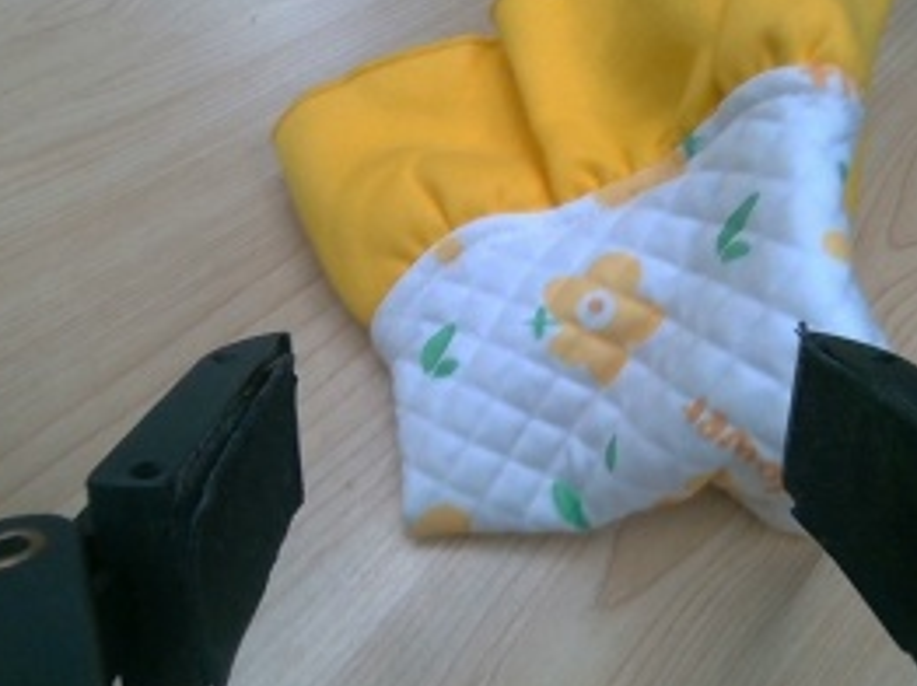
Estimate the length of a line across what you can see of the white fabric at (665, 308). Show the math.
Real span ≈ 11.3 cm
Opposite edges: (375, 335), (859, 291)
Span in the image = √((859 − 375)² + (335 − 291)²) = 486 px
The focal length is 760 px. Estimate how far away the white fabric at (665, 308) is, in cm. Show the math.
Depth = focal length × real span ÷ span in the image = 760 × 11.3 ÷ 486 = 17.7 cm
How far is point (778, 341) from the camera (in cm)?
15.0
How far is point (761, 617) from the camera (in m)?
0.182
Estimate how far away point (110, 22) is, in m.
0.276
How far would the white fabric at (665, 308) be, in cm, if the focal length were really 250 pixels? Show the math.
Depth = focal length × real span ÷ span in the image = 250 × 11.3 ÷ 486 = 5.8 cm
